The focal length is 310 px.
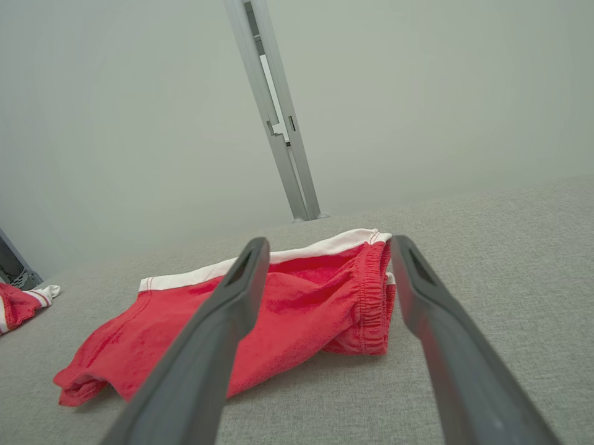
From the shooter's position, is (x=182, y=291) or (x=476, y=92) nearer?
(x=182, y=291)

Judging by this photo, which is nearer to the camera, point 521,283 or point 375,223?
point 521,283

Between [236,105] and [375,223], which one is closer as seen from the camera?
[375,223]

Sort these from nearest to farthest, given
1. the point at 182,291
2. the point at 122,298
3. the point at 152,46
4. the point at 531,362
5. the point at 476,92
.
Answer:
1. the point at 531,362
2. the point at 182,291
3. the point at 122,298
4. the point at 476,92
5. the point at 152,46

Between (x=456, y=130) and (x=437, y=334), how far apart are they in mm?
710

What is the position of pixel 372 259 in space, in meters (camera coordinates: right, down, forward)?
(0.059, 0.029, 0.234)

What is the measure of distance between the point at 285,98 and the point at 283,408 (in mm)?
632

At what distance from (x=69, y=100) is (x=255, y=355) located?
2.826ft

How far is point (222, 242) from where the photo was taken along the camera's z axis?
1.661 ft

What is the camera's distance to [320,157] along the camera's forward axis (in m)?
0.743

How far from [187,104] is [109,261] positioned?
1.294 ft

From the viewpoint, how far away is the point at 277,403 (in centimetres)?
22.6

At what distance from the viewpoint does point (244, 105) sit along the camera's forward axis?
718mm

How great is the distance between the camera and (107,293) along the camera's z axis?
45.1 cm

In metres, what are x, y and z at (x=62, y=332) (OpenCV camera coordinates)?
(-0.293, 0.138, 0.395)

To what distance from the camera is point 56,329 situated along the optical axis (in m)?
0.404

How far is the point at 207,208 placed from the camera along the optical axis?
33.82 inches

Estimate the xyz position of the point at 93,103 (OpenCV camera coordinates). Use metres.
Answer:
(-0.500, -0.293, 0.774)

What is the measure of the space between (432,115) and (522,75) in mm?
189

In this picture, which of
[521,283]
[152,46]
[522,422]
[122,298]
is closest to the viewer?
[522,422]

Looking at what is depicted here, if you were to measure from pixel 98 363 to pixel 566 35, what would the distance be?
0.889 meters

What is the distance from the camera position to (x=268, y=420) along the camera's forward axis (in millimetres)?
217

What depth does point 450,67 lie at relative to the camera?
0.606m
